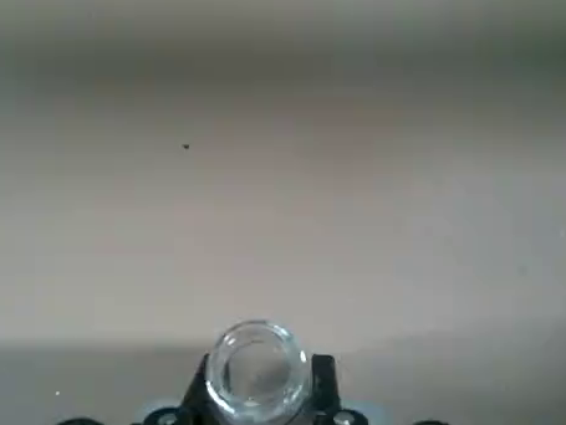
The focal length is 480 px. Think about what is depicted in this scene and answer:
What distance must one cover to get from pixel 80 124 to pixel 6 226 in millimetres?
68

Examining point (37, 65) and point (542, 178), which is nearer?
point (542, 178)

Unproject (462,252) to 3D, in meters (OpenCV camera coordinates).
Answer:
(0.081, 0.018, 0.215)

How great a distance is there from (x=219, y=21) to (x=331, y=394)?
264 millimetres

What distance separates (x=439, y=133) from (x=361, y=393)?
0.482 ft

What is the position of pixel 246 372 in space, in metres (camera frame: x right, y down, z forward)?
(-0.010, 0.043, 0.129)

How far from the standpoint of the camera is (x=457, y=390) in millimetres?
180

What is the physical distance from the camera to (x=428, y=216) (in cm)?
22.7

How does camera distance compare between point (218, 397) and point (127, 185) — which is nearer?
point (218, 397)

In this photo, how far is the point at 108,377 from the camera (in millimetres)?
183

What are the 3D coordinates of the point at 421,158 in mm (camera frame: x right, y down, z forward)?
(71, -28, 248)

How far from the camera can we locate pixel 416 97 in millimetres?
275

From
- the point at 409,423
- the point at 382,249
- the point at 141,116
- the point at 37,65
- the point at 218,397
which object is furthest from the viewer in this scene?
the point at 37,65

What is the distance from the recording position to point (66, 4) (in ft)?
1.067

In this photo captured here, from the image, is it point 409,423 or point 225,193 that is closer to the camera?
point 409,423

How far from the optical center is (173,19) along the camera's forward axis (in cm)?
31.7

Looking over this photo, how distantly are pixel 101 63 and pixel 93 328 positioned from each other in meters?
0.168

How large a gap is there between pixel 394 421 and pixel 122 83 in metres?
0.227

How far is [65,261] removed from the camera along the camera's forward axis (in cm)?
21.2

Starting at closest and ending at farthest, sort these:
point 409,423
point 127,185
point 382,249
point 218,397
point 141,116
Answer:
point 218,397
point 409,423
point 382,249
point 127,185
point 141,116

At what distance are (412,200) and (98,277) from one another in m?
0.147

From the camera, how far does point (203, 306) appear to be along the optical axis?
200 mm

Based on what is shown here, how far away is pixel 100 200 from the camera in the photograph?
231 mm
